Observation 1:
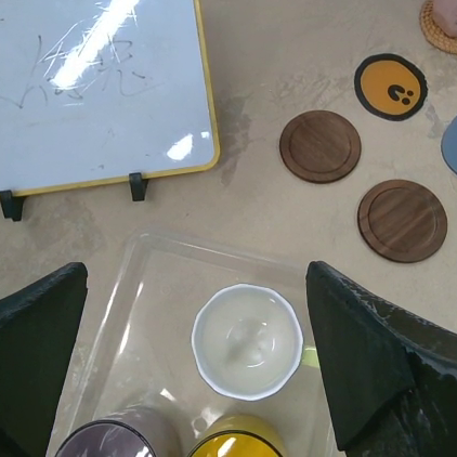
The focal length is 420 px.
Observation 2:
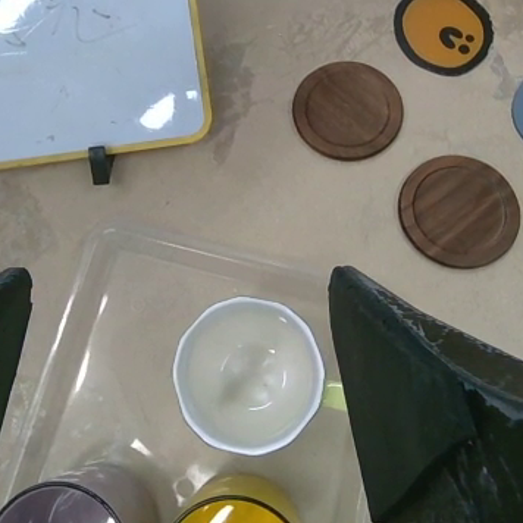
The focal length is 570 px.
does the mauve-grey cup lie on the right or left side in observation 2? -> Left.
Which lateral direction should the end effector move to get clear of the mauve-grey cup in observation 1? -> Right.
